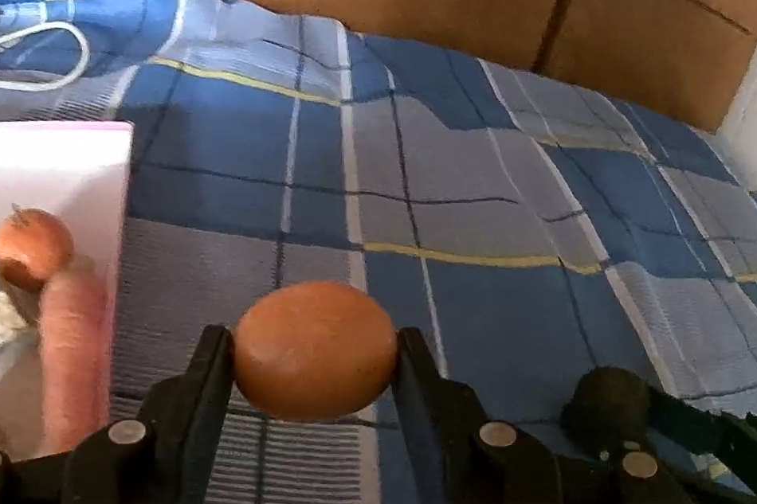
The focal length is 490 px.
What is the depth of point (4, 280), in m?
0.173
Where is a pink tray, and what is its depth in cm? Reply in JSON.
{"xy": [12, 150], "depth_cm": 25.8}
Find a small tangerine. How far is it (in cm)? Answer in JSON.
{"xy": [33, 247], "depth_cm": 18.6}
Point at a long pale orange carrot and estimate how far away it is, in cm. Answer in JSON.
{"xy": [76, 365], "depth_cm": 15.6}
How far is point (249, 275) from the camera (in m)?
0.238
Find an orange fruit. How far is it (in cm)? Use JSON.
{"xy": [316, 350], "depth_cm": 10.1}
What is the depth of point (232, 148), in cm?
31.9
